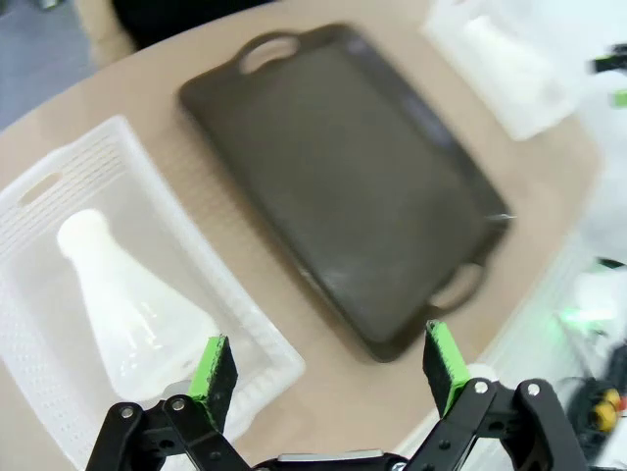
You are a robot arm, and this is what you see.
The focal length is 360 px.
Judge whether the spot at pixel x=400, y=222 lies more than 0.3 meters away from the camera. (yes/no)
Yes.
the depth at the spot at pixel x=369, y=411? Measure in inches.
Around 13.5 inches.
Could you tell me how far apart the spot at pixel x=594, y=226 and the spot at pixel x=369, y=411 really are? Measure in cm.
Around 153.8 centimeters.
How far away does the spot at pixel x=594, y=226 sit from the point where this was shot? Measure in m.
Around 1.256 meters.
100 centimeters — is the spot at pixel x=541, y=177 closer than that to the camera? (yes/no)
Yes.
